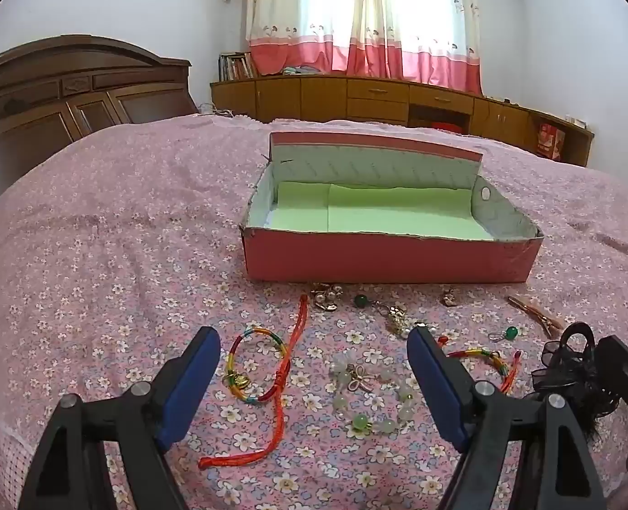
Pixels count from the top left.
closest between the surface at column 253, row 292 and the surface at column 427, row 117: The surface at column 253, row 292
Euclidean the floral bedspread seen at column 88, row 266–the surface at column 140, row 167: 34 centimeters
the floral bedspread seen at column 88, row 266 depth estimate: 23 centimeters
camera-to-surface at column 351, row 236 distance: 19 centimeters
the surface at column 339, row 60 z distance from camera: 206 centimeters
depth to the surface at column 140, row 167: 48 centimeters
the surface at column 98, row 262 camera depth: 23 centimeters
